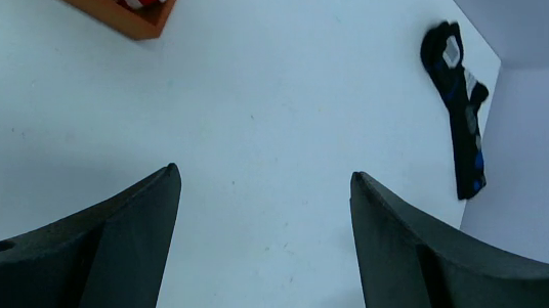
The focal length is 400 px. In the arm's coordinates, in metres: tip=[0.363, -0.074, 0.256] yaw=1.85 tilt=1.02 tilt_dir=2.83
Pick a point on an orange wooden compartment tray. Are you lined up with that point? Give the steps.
Orange wooden compartment tray: at (149, 26)
Going straight down, the gripper lands at: (74, 128)
Gap right in the image ≈ 0.042 m
Gap up in the image ≈ 0.082 m
Image right, in the arm's axes = (cos(yaw), sin(yaw)) = (cos(1.85), sin(1.85)) = (-0.276, 0.961)
Image up, in the arm's axes = (-sin(yaw), cos(yaw)) = (-0.961, -0.276)
Move = gap right · image right + gap up · image up = 0.042 · (-0.276, 0.961) + 0.082 · (-0.961, -0.276) = (-0.090, 0.018) m
New position = tip + move = (0.363, -0.074) + (-0.090, 0.018) = (0.273, -0.056) m
Distance to move = √((-0.090)² + 0.018²) = 0.092 m
Lined up (within 0.02 m)? 0.092 ≥ 0.02, so no
